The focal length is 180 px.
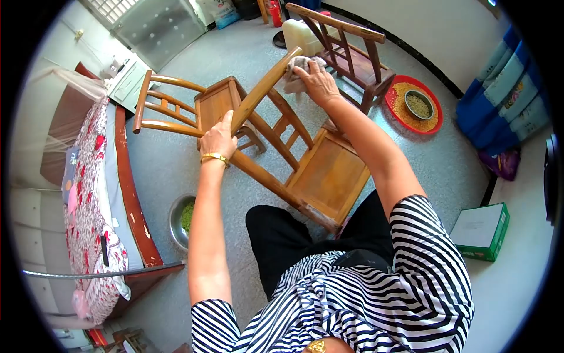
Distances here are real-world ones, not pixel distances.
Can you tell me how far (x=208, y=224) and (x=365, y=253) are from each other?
0.40 metres

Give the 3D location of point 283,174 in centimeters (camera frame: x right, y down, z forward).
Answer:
(-0.2, -2.5, 96.1)

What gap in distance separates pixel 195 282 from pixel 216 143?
0.26 meters

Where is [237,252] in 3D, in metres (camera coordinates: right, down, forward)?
(-0.257, 0.403, 0.915)

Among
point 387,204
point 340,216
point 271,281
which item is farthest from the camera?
point 340,216

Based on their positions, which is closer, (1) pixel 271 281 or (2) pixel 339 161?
(1) pixel 271 281

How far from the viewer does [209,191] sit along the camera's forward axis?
30.4cm

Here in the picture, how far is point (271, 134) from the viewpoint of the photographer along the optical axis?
0.47 metres

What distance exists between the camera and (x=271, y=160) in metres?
0.99

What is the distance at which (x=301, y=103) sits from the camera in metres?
1.04

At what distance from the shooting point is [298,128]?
53.4 centimetres

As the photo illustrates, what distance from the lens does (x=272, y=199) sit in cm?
94.3

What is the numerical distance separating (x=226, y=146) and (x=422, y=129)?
1.13m

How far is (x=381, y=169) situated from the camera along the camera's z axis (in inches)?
10.80

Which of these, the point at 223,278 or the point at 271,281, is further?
the point at 271,281

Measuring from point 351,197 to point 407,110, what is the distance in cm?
77.6

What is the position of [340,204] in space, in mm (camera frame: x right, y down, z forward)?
(198, 85, 602)

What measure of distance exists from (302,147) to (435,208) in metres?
0.87

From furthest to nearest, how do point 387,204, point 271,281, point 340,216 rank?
point 340,216
point 271,281
point 387,204

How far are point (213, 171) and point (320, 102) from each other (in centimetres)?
28.9

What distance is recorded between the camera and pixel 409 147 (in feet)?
2.80

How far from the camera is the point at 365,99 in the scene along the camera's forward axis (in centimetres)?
70.3
